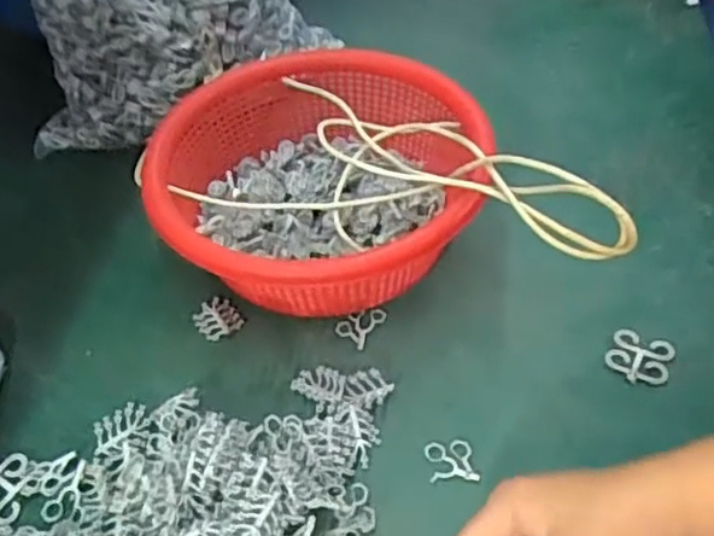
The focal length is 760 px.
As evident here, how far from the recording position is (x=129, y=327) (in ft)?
1.73

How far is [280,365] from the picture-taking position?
496 millimetres

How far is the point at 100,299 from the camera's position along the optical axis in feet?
1.79

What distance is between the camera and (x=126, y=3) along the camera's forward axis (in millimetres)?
579

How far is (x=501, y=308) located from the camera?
510 mm

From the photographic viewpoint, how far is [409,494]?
1.403 ft

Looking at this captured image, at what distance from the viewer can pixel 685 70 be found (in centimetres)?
64.8

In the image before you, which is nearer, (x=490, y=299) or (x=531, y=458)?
(x=531, y=458)

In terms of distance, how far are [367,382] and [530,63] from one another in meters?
0.37

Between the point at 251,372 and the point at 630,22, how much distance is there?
0.48 m

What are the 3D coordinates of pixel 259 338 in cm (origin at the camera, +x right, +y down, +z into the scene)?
(-6.5, 4.7, 51.1)

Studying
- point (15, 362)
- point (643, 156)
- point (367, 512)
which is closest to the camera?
point (367, 512)

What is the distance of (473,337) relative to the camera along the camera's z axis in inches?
19.66

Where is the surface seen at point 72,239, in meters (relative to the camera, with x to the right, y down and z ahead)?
(-0.218, -0.022, 0.585)

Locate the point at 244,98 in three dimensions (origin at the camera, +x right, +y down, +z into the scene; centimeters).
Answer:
(-8.6, -12.9, 58.1)

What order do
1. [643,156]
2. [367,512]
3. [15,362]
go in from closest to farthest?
1. [367,512]
2. [15,362]
3. [643,156]

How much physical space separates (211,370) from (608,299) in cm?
26.6

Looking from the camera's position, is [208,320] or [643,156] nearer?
[208,320]

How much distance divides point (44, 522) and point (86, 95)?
1.152 ft

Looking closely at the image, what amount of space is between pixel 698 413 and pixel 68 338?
16.12 inches

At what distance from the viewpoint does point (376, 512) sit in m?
0.42

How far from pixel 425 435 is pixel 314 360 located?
91 millimetres

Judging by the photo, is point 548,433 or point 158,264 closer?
point 548,433
